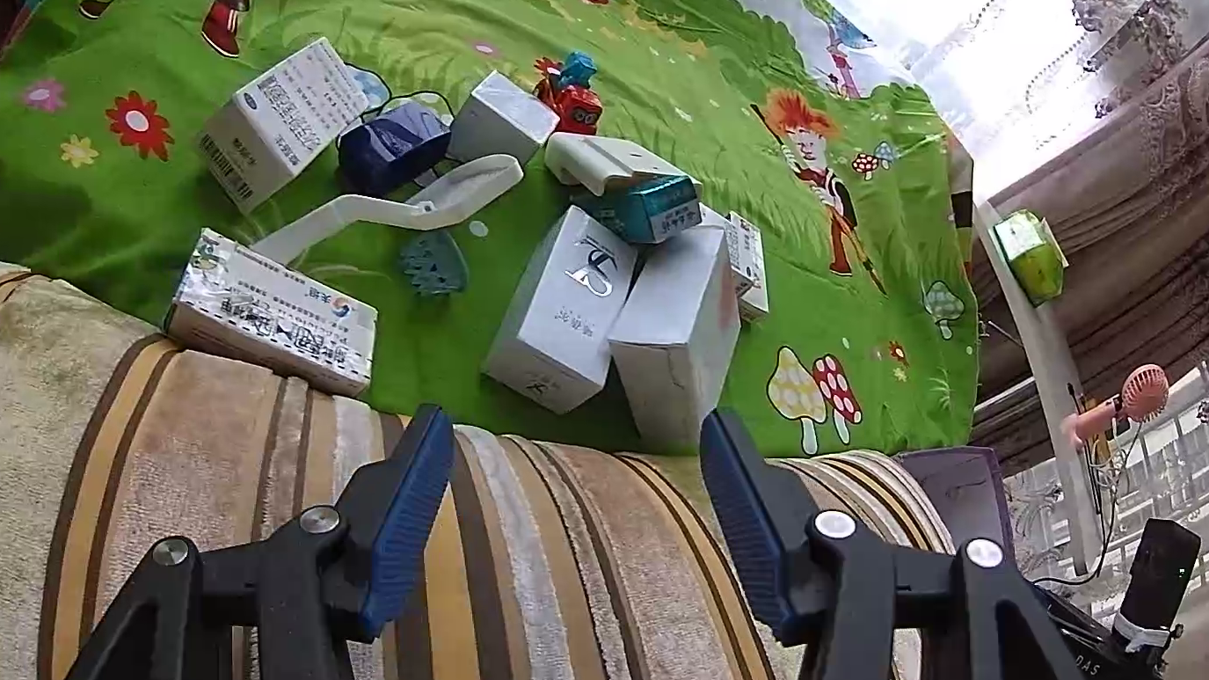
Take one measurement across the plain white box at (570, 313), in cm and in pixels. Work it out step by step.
Real size ≈ 8.8 cm
Opposite edges: (532, 400), (608, 229)
Size in pixels = √((608 - 532)² + (400 - 229)²) = 187 px
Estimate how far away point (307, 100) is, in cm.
18.8
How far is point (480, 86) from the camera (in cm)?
25.7
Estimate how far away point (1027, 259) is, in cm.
60.4
